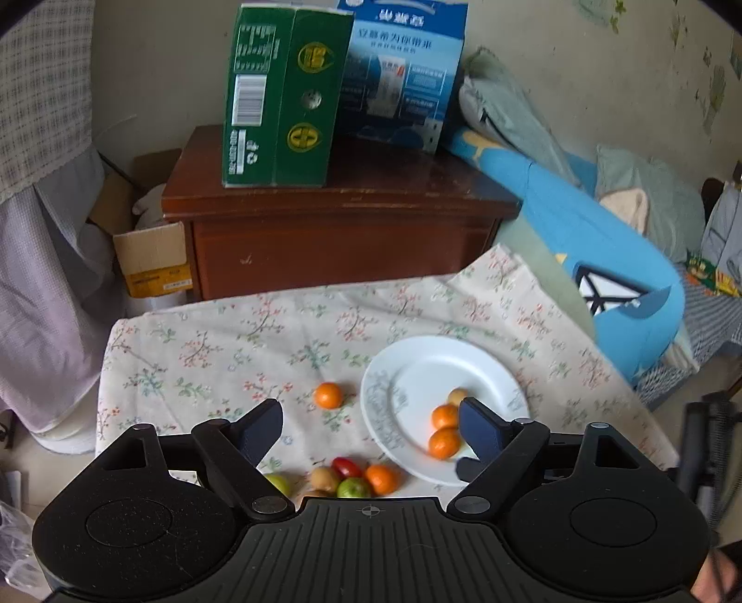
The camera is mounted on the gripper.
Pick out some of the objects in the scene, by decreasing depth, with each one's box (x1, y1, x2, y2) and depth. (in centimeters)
1. open cardboard box: [89, 149, 192, 299]; 47.1 cm
2. blue cardboard box: [336, 0, 467, 153]; 46.5 cm
3. light green pillow: [459, 47, 582, 188]; 46.1 cm
4. brown wooden cabinet: [162, 126, 519, 300]; 40.9 cm
5. white plate: [360, 336, 529, 486]; 39.6 cm
6. brown round fruit: [447, 388, 469, 407]; 37.3 cm
7. orange fruit: [314, 382, 343, 410]; 35.3 cm
8. orange fruit: [431, 404, 459, 430]; 34.9 cm
9. blue bed bumper: [447, 128, 684, 385]; 32.6 cm
10. orange fruit: [429, 428, 461, 460]; 32.1 cm
11. red fruit: [331, 457, 363, 479]; 30.1 cm
12. orange fruit: [365, 464, 399, 496]; 28.9 cm
13. brown round fruit: [309, 467, 342, 495]; 28.4 cm
14. green fruit: [337, 477, 371, 498]; 27.6 cm
15. green fruit: [264, 474, 291, 498]; 27.6 cm
16. green cardboard box: [222, 3, 353, 186]; 25.6 cm

